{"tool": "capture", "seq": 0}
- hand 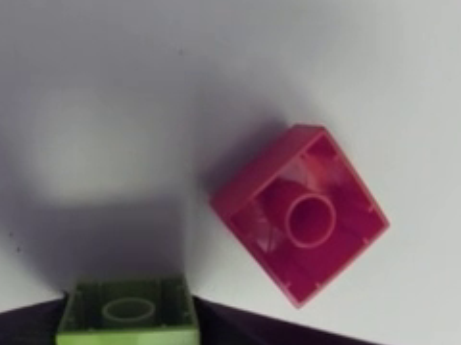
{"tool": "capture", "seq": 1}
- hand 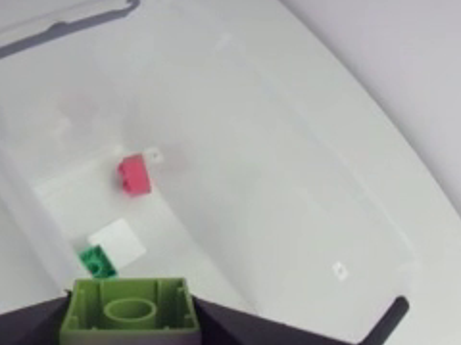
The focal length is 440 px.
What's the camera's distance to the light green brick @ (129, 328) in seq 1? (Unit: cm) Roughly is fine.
9 cm

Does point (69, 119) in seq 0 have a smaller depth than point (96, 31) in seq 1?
yes

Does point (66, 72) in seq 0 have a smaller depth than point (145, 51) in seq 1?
yes

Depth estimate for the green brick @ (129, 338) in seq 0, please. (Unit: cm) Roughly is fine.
9 cm

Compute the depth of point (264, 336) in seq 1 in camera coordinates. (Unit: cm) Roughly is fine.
7 cm

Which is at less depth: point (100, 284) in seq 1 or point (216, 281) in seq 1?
point (100, 284) in seq 1

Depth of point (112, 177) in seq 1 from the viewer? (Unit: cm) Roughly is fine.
41 cm

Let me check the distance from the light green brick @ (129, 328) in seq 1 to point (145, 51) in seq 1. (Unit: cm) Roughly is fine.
29 cm

